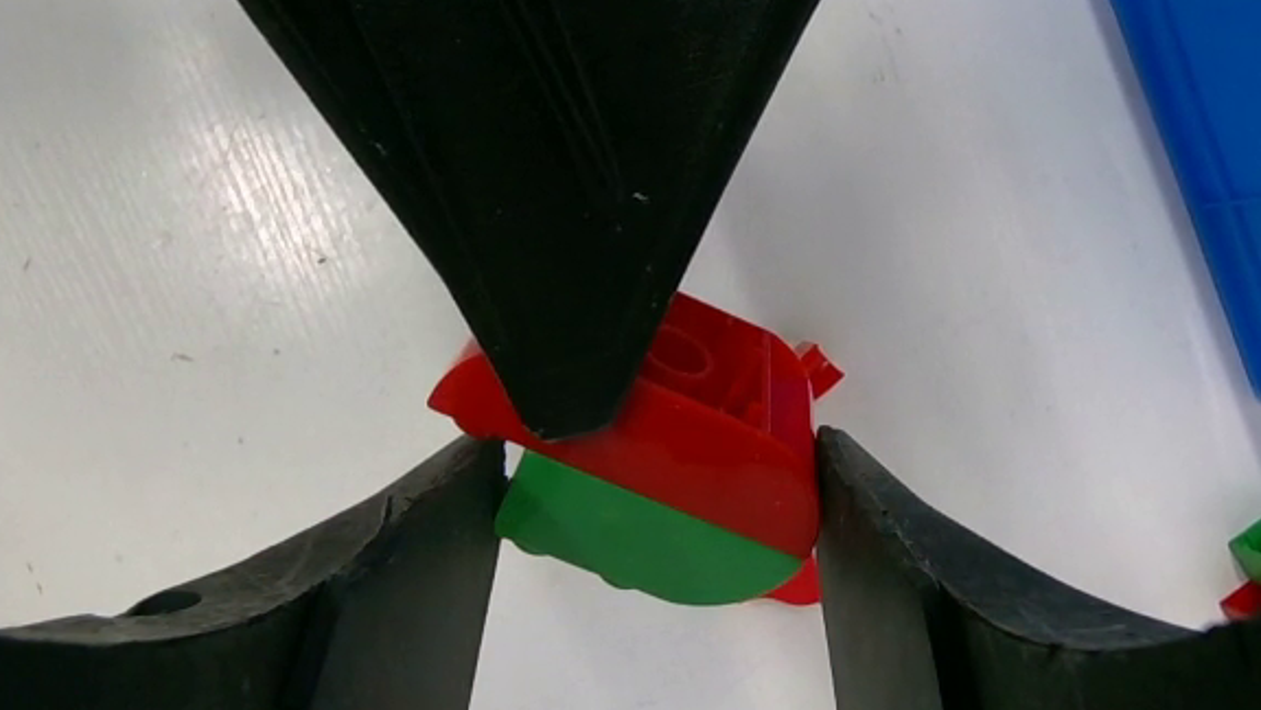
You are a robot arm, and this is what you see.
(1) The green block at 565,513 — real length (centimetres)? Digits only.
Solution: 4.4
